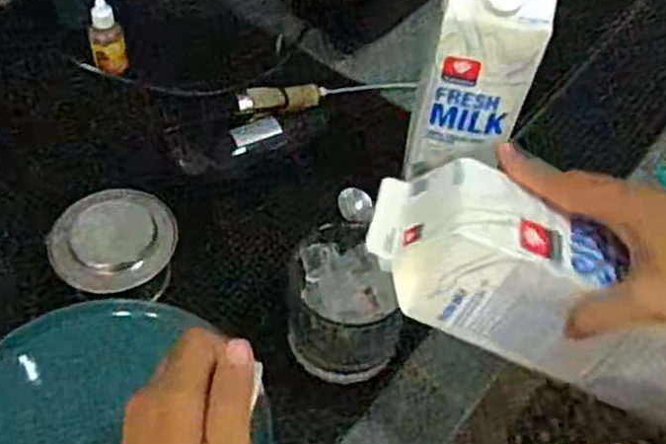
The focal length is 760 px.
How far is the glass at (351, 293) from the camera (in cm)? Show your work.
Edges: (343, 221), (343, 385)
Actual span ≈ 11.7 cm
Apparent span = 385 − 221 = 164 px
Distance = focal length × actual span / apparent span = 760 × 11.7 / 164 = 54.2 cm
